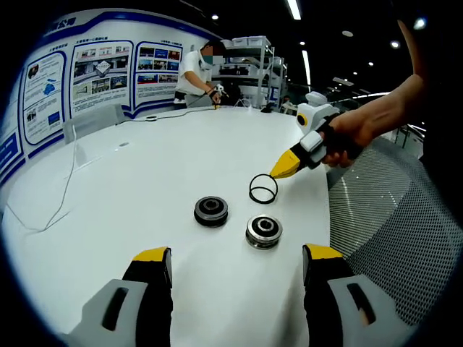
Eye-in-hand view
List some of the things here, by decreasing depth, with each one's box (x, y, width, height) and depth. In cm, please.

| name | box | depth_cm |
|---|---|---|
| white storage bin | [271, 75, 10, 12] | 299.9 |
| white storage bin | [227, 57, 19, 7] | 294.2 |
| metal storage shelf | [271, 57, 16, 50] | 288.5 |
| white storage bin | [273, 57, 9, 10] | 263.6 |
| white storage bin | [239, 85, 29, 23] | 250.5 |
| white storage bin | [223, 64, 36, 13] | 208.4 |
| metal storage shelf | [212, 44, 62, 64] | 177.1 |
| black pulley wheel | [194, 196, 34, 32] | 18.2 |
| black pulley wheel | [245, 214, 37, 35] | 15.9 |

